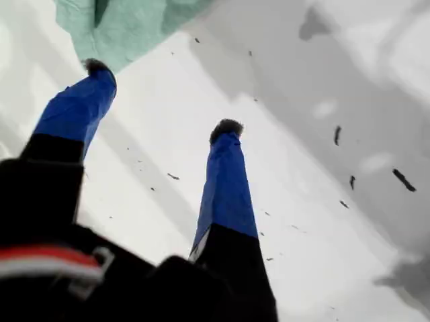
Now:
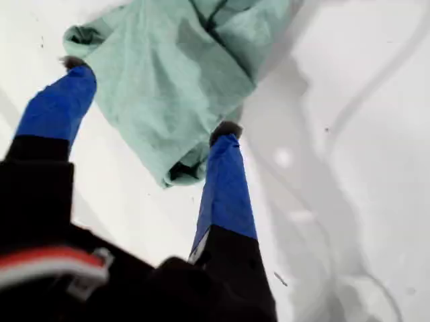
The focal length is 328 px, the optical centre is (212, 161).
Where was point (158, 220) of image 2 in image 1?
[183, 115]
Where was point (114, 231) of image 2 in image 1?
[123, 132]
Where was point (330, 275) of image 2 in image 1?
out of view
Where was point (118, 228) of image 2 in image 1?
[128, 128]
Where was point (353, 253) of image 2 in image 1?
out of view
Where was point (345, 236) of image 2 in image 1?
out of view
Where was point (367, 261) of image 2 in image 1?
out of view
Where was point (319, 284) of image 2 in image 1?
out of view
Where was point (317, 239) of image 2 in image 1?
out of view
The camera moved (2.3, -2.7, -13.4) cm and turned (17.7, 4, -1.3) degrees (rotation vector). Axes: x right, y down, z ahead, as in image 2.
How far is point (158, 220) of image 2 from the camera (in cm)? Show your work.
In image 1: (183, 115)
Lens distortion: small
With the camera's turn undone = (183, 115) rotated by (-17.7, -4, 1.3) degrees = (159, 216)
Disparity in y = 216 − 220 = -4 px, too small to triangulate
Depth by eye ≈ 38.2 cm
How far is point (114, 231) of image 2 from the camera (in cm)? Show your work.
In image 1: (123, 132)
Lens distortion: small
With the camera's turn undone = (123, 132) rotated by (-17.7, -4, 1.3) degrees = (95, 233)
Disparity in x = 95 − 114 = -19 px
Pixels from centre = 95 − 212 = -117 px
Depth = (focal length × move right − pixels from centre × move ahead) ÷ disparity = (328 × 2.3 − (-117) × (-13.4)) ÷ (-19) = (754.4 − 1567.8) ÷ (-19) = -813.4 ÷ (-19) = 42.8 cm
